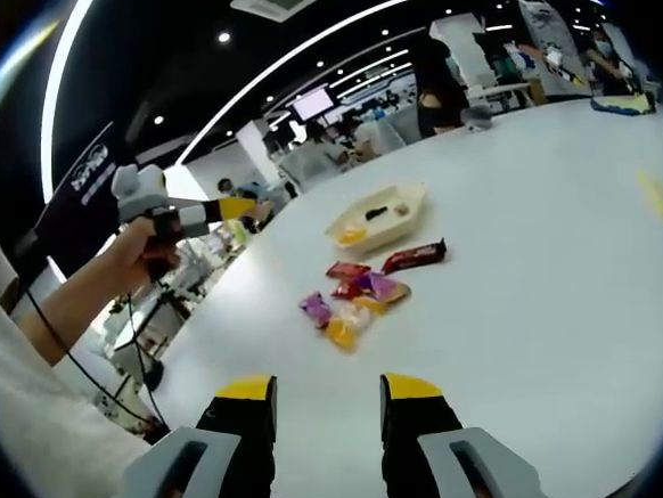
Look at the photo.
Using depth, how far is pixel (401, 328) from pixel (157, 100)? Approximately 401.2 centimeters
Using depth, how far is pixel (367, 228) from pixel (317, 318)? Approximately 23.5 centimeters
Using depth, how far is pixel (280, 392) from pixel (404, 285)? Approximately 19.3 centimeters
